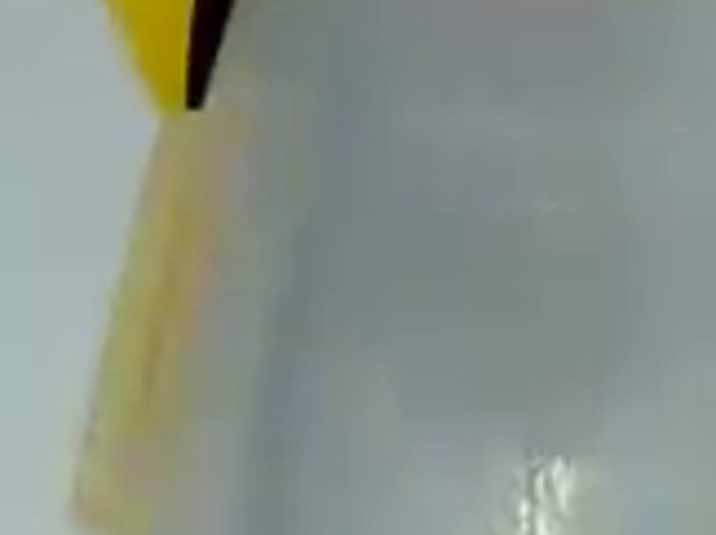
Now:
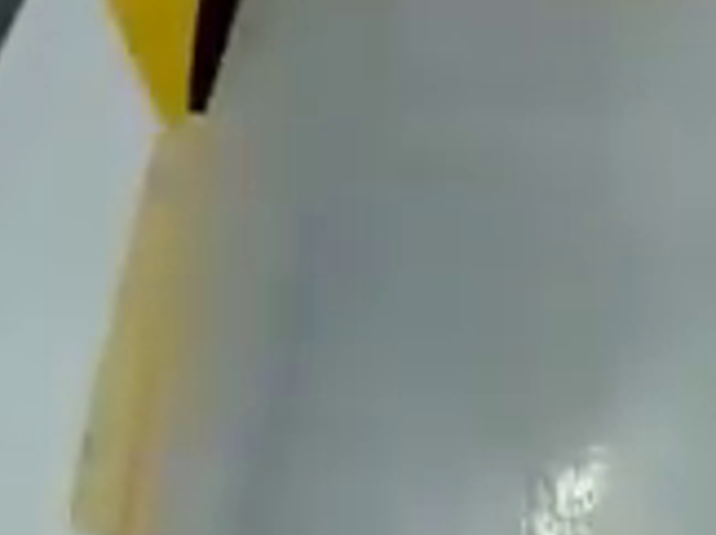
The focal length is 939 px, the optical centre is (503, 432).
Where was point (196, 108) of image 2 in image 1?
on the gripper
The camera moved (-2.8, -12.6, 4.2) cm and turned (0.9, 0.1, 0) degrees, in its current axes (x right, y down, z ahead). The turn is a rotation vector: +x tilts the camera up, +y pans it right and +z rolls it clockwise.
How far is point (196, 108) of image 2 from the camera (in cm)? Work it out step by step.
In image 1: it moves with the camera, so can't triangulate
Depth ≈ 14.2 cm
